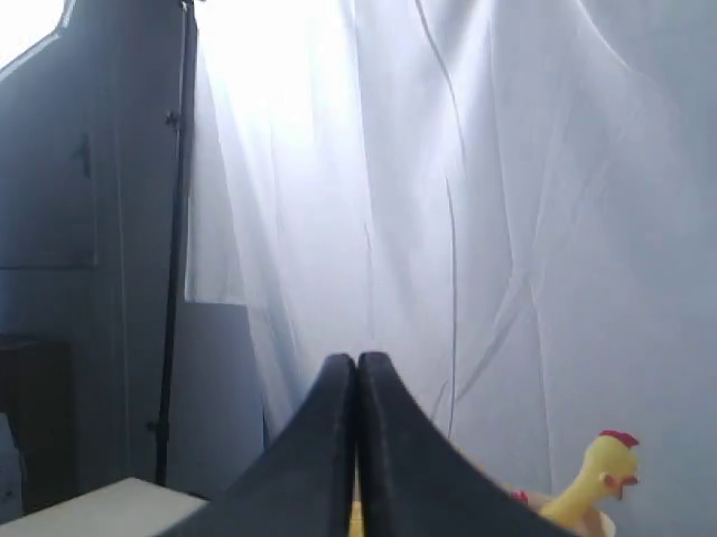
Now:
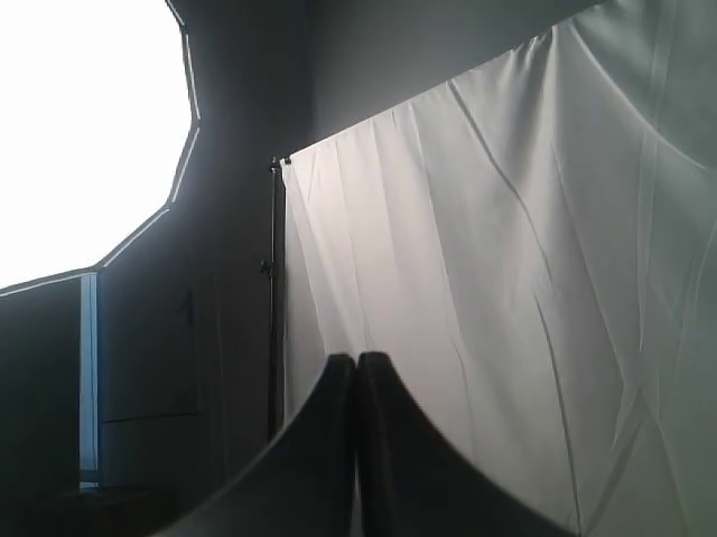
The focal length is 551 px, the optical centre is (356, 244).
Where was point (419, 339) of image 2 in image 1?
[329, 213]
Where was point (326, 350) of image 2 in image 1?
[233, 216]
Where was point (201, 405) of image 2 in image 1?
[98, 259]
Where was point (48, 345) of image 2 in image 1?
out of view
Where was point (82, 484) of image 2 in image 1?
out of view
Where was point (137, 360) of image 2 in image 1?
[27, 207]
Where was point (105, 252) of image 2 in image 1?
out of view
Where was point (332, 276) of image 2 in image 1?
[244, 140]
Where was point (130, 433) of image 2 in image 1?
[21, 281]
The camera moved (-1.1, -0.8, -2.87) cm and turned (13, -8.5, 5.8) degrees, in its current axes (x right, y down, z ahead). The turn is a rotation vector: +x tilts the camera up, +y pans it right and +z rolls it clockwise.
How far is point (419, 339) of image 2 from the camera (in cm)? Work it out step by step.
In image 1: (329, 213)
Lens distortion: small
Without the rotation = (329, 213) rotated by (-13, 8.5, -5.8) degrees = (415, 338)
Disparity in x = 415 - 419 = -4 px, too small to triangulate
Depth by eye ≈ 106.7 cm
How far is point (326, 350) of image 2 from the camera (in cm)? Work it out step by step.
In image 1: (233, 216)
Lens distortion: small
Without the rotation = (233, 216) rotated by (-13, 8.5, -5.8) degrees = (320, 350)
Disparity in x = 320 - 326 = -6 px, too small to triangulate
Depth by eye ≈ 129.7 cm
